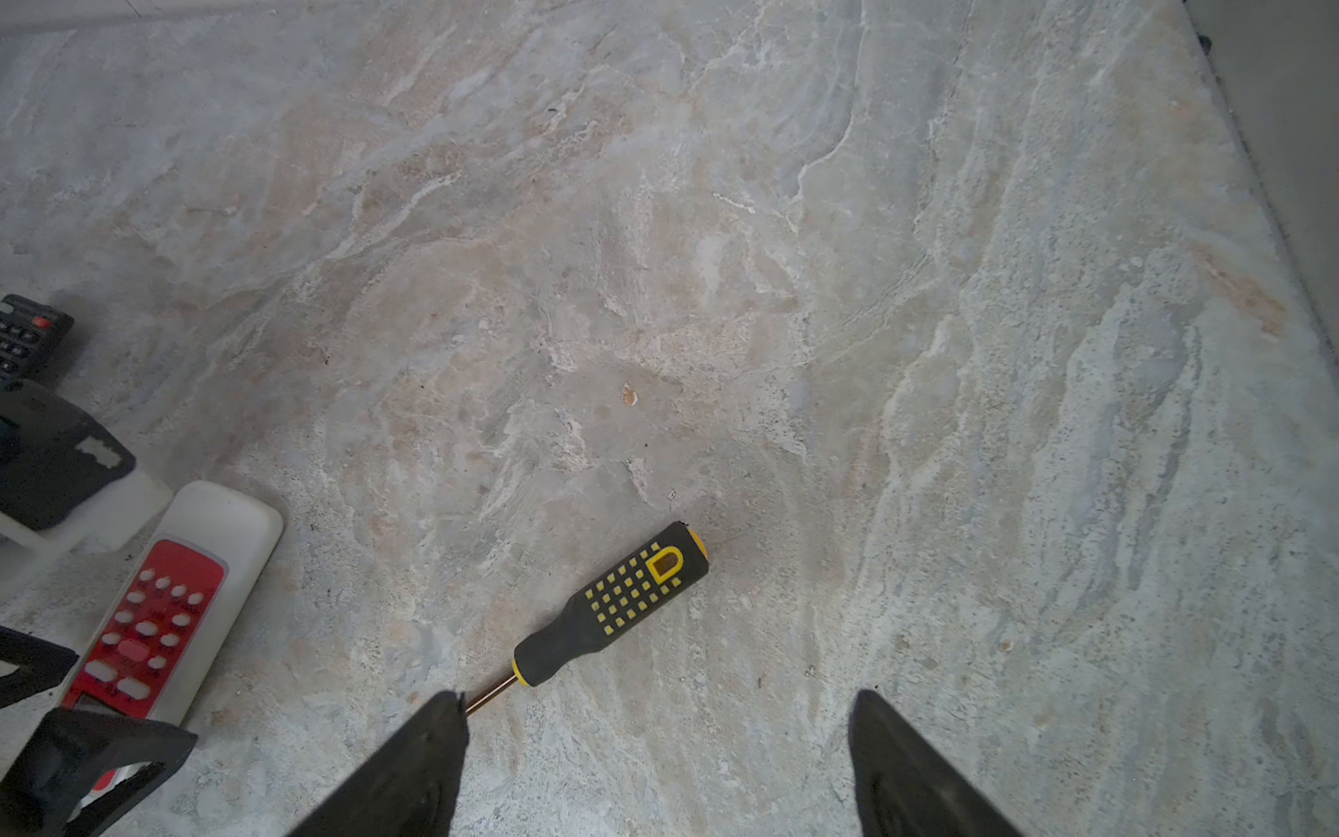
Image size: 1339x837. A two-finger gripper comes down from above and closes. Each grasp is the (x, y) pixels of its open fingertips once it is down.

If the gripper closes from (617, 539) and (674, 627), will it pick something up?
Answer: Yes

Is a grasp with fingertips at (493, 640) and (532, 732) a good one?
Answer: No

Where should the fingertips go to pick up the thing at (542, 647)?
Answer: [[586, 560], [640, 656]]

